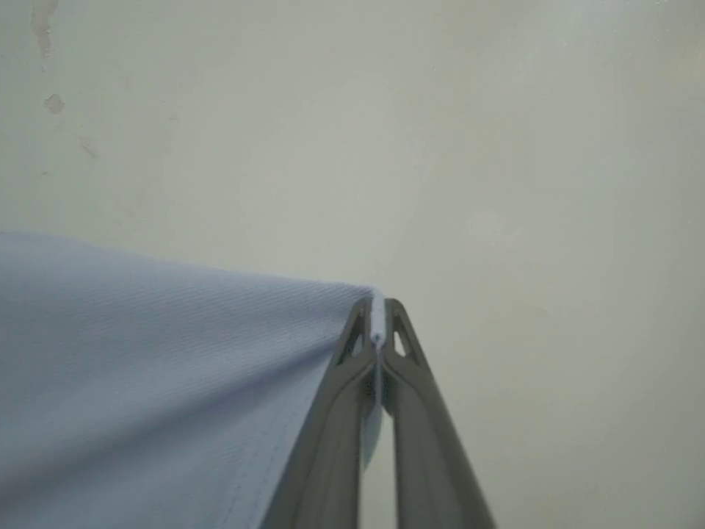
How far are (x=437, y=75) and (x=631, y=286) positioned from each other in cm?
32.6

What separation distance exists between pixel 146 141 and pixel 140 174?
0.120ft

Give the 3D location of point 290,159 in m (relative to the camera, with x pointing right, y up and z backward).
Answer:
(-0.070, 0.118, -0.414)

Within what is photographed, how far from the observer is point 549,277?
1.247 feet

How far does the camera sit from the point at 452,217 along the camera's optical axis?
40.4 centimetres

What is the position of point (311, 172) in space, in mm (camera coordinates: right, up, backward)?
(-46, 104, -414)

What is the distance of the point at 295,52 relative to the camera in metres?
0.406

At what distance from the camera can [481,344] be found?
0.385 metres

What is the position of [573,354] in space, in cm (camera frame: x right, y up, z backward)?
(24.9, -10.2, -38.9)

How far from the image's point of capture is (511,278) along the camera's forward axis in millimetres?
383

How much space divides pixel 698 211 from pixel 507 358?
0.290m

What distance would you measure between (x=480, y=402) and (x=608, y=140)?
33.3 cm

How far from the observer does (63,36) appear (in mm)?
382

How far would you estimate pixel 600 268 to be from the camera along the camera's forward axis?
0.377m

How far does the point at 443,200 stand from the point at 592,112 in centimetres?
20.1

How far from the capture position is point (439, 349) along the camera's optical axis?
0.386m

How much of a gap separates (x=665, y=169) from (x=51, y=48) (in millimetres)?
684

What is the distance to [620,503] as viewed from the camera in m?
0.422
